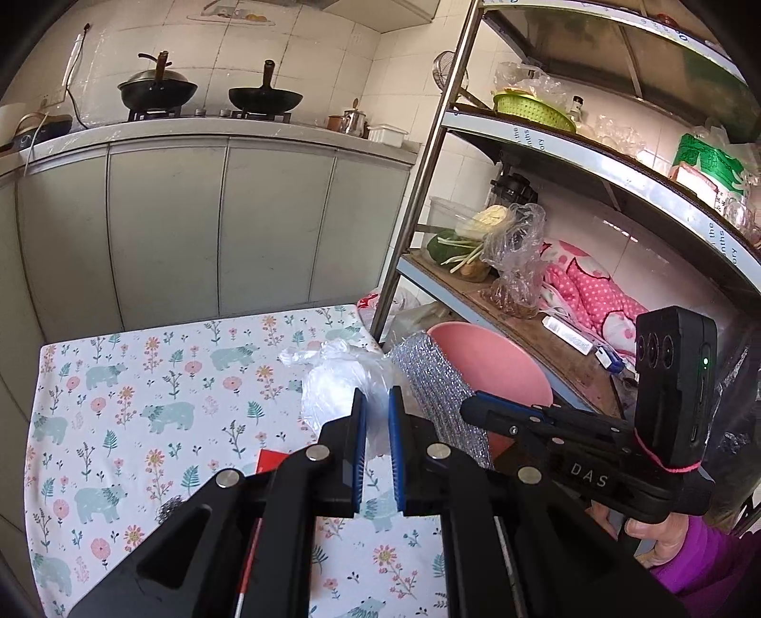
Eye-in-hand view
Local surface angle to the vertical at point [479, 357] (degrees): 9 deg
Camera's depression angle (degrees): 29 deg
